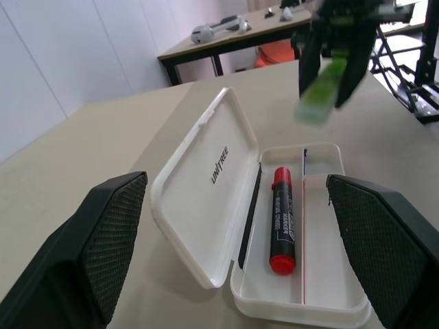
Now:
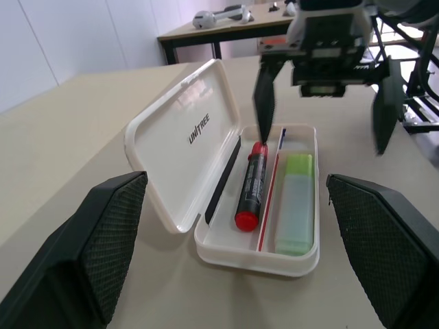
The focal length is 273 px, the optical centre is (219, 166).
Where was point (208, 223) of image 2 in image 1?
[241, 267]
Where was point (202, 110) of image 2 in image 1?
[220, 144]
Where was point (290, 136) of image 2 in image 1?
[312, 157]
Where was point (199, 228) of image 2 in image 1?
[235, 277]
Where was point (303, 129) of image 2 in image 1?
[325, 149]
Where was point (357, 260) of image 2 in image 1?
on the gripper
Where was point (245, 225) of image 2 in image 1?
[282, 269]
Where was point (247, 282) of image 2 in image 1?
out of view
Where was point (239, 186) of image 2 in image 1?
[268, 221]
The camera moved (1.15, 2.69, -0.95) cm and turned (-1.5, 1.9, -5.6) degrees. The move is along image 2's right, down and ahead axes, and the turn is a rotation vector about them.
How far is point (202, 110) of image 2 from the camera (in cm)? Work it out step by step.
In image 1: (220, 144)
Lens distortion: small
Without the rotation = (220, 144) rotated by (1.5, -1.9, 5.6) degrees = (213, 137)
Parallax in y = 137 − 110 = 27 px
Pixels from centre = 137 − 166 = -29 px
Depth = (focal length × move down − pixels from centre × move ahead) ÷ parallax = (273 × 2.69 − (-29) × (-0.95)) ÷ 27 = (734.37 − 27.55) ÷ 27 = 706.82 ÷ 27 = 26.2 cm
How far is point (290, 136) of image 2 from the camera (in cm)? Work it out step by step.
In image 1: (312, 157)
Lens distortion: small
Without the rotation = (312, 157) rotated by (1.5, -1.9, 5.6) degrees = (303, 159)
Parallax in y = 159 − 136 = 23 px
Pixels from centre = 159 − 166 = -7 px
Depth = (focal length × move down − pixels from centre × move ahead) ÷ parallax = (273 × 2.69 − (-7) × (-0.95)) ÷ 23 = (734.37 − 6.65) ÷ 23 = 727.72 ÷ 23 = 31.6 cm
